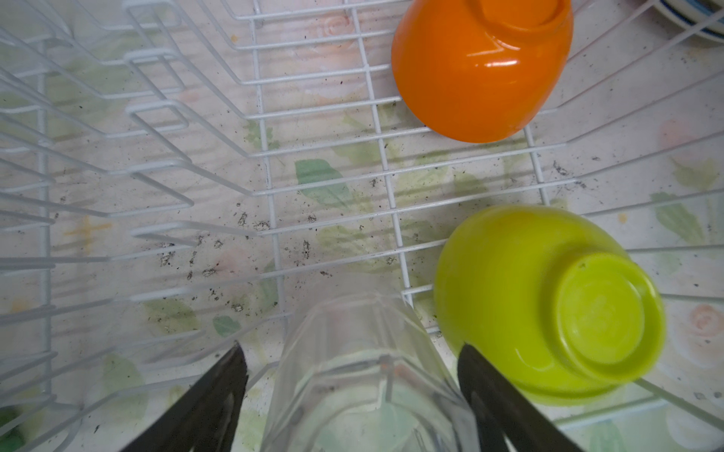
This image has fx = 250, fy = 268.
what's the side-to-side gap from the fingers to the lime-green bowl located at (544, 294)
In mm, please. No need to be exact. Digits only. Count left as positive.
-87

What's the image-vertical offset of the lime-green bowl located at (544, 294) from the gripper's line in the wrist camera (mm)? No need to be exact. Digits only. Count up as positive.
+8

to reach the dish rack located at (147, 93) do the jaws go right? (Y/N)
N

For the gripper to line up with the dish rack located at (147, 93), what vertical move in the gripper's own frame is needed (mm)? No need to be exact. Digits only. Positive means up.
+80

